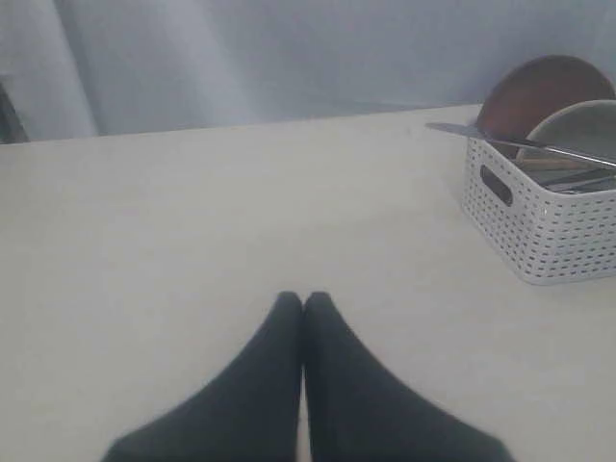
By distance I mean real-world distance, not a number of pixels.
(1) Let me check the distance from point <60, 363> to point <79, 23>.
Solution: 17.7 inches
(2) Report the point-to-point distance between point <196, 56> and point <221, 196>.
Solution: 9.4 inches
(3) Estimate the camera's range to point <522, 53>.
Solution: 26.8 inches
(4) i need the depth for point <289, 99>
Solution: 27.2 inches
(5) Depth of point <87, 141> minus depth of point <60, 363>?
Solution: 12.2 inches
(6) How much distance separates the camera from point <221, 196>?
Solution: 20.4 inches
(7) What's the camera's distance to point <79, 23>?
Solution: 23.9 inches
